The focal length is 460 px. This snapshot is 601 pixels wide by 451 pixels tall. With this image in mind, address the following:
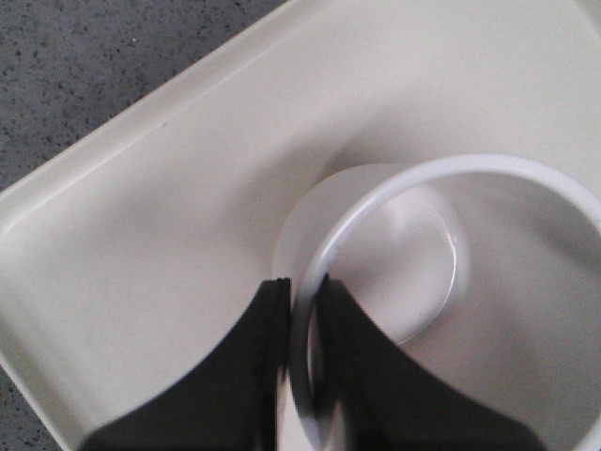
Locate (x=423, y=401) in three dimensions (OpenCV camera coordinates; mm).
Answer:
(18, 29, 67)

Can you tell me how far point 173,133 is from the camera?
20.4 cm

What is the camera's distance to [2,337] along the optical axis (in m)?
0.186

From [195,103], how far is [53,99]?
62mm

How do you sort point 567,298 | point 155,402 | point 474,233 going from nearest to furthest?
point 155,402 < point 567,298 < point 474,233

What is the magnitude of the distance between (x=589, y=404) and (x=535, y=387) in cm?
1.8

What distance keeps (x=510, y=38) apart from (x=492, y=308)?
129 mm

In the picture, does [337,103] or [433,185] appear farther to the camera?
[337,103]

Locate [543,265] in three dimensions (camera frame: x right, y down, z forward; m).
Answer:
(0.081, 0.020, 0.155)

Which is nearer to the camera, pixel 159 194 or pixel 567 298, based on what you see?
pixel 567 298

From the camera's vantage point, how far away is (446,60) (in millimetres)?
217

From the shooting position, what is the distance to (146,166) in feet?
0.664

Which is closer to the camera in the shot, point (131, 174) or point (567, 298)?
point (567, 298)

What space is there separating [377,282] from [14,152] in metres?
0.166

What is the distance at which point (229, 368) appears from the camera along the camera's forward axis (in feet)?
0.251

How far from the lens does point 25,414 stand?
193 millimetres

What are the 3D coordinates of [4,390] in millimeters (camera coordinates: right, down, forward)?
(-124, 77, 193)

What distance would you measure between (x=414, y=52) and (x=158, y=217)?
139mm

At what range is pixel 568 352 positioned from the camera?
144 mm

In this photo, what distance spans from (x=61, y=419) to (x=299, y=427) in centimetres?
9.7

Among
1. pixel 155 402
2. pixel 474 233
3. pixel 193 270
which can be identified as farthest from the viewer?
pixel 193 270

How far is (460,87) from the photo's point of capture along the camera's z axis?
21.6cm

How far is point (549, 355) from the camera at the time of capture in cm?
15.0
